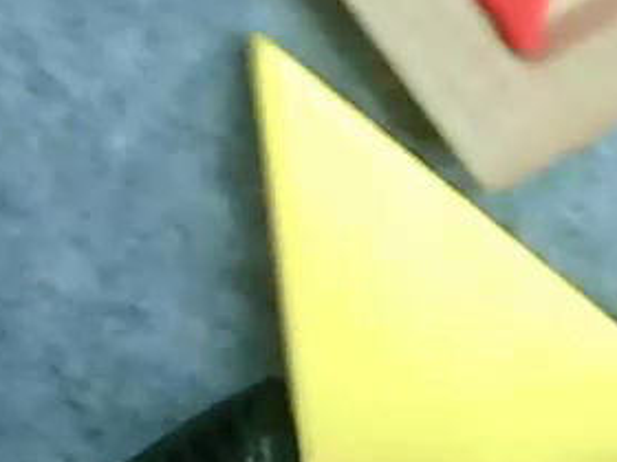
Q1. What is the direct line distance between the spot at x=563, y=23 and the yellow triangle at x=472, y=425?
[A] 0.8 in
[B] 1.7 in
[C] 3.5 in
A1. B

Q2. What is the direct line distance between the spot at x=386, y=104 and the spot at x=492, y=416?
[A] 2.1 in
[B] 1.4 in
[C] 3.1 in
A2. B

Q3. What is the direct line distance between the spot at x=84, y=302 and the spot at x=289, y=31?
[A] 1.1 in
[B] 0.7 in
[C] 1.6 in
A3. C

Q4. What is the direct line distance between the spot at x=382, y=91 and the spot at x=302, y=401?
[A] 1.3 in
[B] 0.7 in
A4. A

